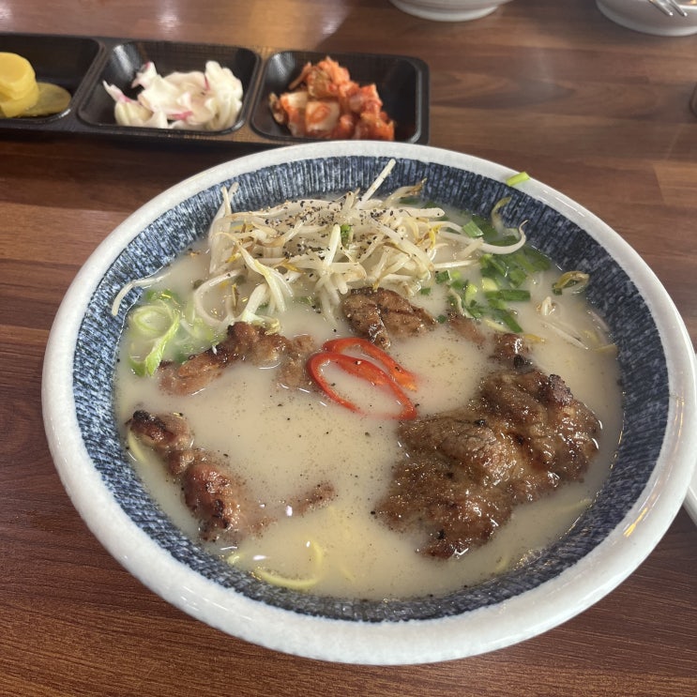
Q1. Can you tell me which is farther away, the yellow pickled radish at pixel (49, 100) or the point at (537, 241)?
A1. the yellow pickled radish at pixel (49, 100)

Q2. What's the range from the camera to the red chili pepper slice at pixel (362, 373)?
A2. 11.8 inches

Q3. Tell me which of the point at (488, 72) and the grilled pork rib meat at pixel (487, 455) is more distant from the lens.
A3. the point at (488, 72)

Q4. From the camera, how far is the point at (98, 293)?
A4. 11.3 inches

Q5. Along the viewing direction, how far away is the point at (439, 108)?
A5. 17.2 inches

Q6. What's the straight distance from the grilled pork rib meat at pixel (487, 455) over to the yellow pickled radish at pixel (49, 100)?
A6. 11.0 inches

